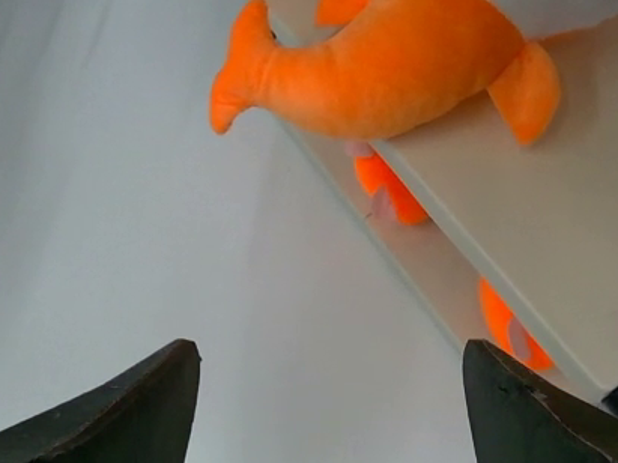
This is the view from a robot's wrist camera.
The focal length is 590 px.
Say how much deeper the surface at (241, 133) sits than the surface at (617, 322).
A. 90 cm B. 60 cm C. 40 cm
C
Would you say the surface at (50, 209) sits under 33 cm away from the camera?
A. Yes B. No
B
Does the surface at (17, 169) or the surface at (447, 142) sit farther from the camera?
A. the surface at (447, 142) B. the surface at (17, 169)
B
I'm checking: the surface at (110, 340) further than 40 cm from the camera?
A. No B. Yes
B
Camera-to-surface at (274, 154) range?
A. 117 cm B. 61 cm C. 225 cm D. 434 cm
B
